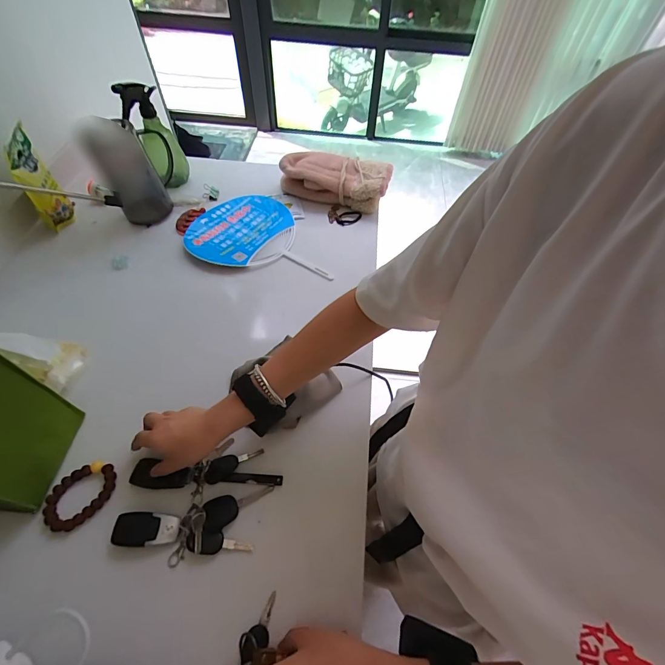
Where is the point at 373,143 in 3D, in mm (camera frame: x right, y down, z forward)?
(305, -1387, 2625)

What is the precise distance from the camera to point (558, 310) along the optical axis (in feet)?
0.736

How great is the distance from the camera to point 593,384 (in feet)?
0.669

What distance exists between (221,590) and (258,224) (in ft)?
2.042

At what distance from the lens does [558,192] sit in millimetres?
222

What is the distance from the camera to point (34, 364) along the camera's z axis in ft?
1.621

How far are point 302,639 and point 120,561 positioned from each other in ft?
0.731

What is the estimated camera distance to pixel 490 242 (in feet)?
0.881

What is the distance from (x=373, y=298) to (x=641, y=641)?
0.293m

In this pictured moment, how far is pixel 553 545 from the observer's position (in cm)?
22.2

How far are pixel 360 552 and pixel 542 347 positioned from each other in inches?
13.06

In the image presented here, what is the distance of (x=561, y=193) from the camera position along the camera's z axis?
221 mm

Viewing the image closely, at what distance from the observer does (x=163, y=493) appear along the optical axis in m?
0.448

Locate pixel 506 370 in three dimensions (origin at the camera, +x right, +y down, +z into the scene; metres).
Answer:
(0.129, 0.028, 0.265)

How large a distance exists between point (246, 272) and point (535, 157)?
20.76 inches

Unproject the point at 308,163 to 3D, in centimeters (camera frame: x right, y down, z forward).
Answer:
(-5.1, -35.9, 76.0)

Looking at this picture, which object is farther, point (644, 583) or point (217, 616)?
point (217, 616)

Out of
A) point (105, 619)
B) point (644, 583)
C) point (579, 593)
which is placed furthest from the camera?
point (105, 619)

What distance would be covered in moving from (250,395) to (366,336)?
0.154m

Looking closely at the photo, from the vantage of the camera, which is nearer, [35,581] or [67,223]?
[35,581]

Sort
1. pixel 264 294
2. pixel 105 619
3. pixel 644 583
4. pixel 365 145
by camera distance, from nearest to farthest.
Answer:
pixel 644 583 < pixel 105 619 < pixel 264 294 < pixel 365 145

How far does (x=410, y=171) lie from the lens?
251.5cm

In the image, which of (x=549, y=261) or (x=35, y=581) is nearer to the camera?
(x=549, y=261)
